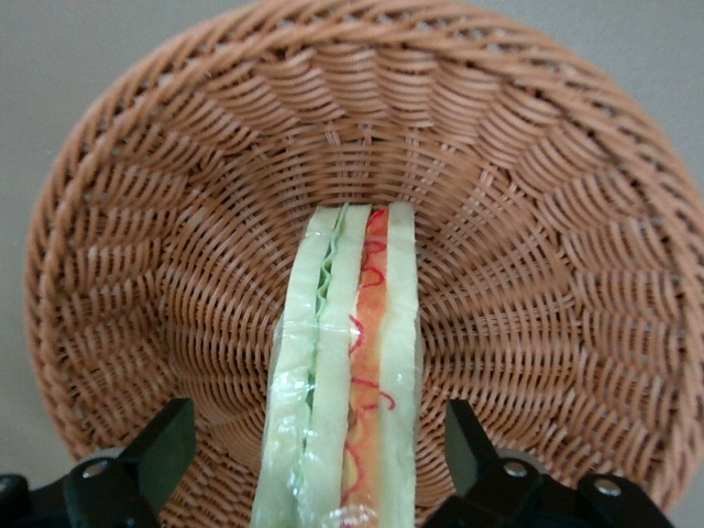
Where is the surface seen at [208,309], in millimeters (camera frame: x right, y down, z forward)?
(-78, 21, 226)

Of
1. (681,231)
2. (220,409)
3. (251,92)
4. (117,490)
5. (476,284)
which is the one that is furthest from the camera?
(220,409)

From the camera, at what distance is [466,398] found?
0.737 ft

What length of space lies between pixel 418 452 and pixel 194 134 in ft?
0.65

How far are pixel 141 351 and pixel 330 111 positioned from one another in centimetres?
16.2

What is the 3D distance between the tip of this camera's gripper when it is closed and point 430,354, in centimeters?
7.8

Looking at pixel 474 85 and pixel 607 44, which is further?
pixel 607 44

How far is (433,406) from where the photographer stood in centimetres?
23.0

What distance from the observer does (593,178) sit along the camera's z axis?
0.519 feet

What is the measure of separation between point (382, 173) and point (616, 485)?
14.5cm

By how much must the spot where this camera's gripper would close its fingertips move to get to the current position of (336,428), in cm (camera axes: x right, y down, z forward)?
(0.6, -0.2, -2.9)

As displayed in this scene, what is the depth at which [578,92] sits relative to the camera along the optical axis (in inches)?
5.47

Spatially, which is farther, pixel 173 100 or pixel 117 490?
pixel 173 100

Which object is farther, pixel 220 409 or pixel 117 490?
pixel 220 409

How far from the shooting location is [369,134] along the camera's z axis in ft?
0.62

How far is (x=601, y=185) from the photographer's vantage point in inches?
6.25

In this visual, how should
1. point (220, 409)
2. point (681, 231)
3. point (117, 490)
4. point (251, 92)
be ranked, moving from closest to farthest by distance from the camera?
1. point (117, 490)
2. point (681, 231)
3. point (251, 92)
4. point (220, 409)

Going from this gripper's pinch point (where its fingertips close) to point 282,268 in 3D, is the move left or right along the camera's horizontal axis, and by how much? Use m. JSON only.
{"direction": "left", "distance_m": 0.025}

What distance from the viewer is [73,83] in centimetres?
21.6

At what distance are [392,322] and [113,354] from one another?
0.16 m

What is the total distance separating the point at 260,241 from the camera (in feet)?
0.70

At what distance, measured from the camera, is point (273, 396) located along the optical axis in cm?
14.2

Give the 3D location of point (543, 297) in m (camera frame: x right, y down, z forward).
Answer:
(0.091, 0.013, 0.205)

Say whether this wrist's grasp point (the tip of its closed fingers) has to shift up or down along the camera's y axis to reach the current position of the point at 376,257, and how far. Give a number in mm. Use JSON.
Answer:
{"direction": "up", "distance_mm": 57}

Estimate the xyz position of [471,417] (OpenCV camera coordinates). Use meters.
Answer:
(0.036, 0.046, 0.131)

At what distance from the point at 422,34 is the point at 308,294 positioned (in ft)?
0.32

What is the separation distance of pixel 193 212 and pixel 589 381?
21.3 cm
